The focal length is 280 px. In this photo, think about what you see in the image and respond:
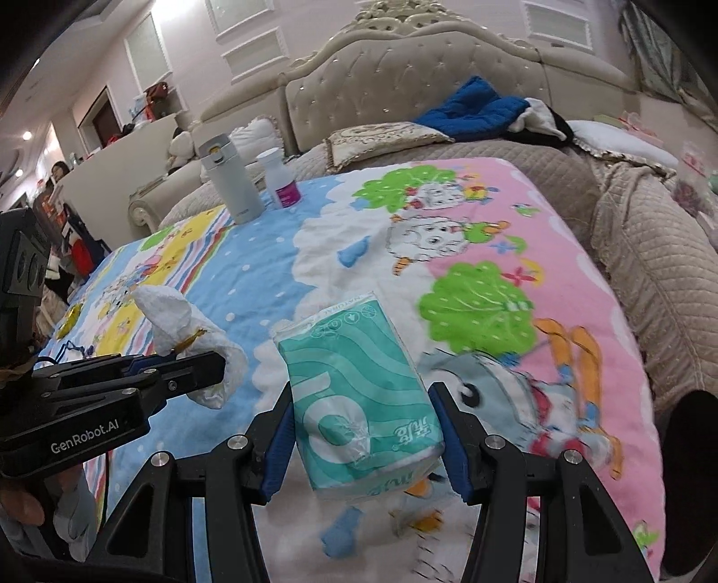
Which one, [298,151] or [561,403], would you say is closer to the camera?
[561,403]

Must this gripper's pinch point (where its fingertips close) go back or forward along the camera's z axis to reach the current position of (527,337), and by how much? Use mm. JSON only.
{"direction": "forward", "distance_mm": 42}

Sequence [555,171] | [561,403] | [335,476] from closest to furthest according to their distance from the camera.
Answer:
[335,476] < [561,403] < [555,171]

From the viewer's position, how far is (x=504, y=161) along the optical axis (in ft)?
1.245

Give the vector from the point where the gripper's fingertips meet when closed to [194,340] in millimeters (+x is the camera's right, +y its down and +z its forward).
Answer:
(-92, -25, 3)

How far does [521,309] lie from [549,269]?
2.39 inches

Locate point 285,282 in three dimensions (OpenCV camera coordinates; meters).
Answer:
(-0.079, -0.038, 0.281)

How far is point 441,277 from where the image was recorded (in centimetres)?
22.9

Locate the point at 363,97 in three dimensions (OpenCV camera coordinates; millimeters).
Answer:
(13, -1142, 1092)

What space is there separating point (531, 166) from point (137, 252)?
127.2cm

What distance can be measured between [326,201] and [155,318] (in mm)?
329

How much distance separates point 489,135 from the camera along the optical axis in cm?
83.1

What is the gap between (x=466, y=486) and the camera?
6.2cm

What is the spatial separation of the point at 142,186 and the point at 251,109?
862 millimetres

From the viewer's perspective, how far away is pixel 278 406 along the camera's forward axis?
9.3 cm

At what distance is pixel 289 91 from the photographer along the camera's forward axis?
118.3 cm

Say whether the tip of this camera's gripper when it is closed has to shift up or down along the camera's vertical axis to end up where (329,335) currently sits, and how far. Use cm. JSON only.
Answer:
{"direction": "up", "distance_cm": 3.0}

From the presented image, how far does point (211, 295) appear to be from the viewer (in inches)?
11.74

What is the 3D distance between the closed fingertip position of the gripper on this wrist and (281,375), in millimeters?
98

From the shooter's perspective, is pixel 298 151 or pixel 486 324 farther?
pixel 298 151

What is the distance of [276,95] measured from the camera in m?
1.222

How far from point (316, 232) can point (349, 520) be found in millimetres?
302

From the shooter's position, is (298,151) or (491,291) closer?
(491,291)

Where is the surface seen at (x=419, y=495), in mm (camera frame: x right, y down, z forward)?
(31, 95, 125)

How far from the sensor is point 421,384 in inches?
3.79

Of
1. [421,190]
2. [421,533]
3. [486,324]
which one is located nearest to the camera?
[421,533]

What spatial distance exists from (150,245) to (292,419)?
0.716 meters
